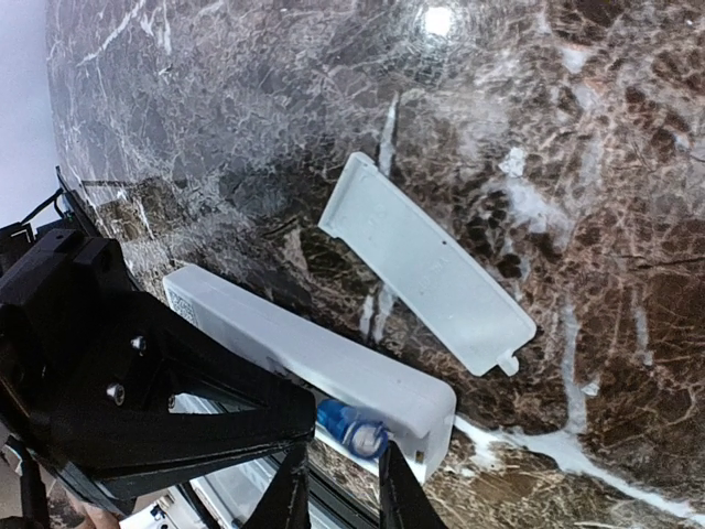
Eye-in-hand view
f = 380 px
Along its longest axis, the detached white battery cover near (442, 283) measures 6.2 centimetres.
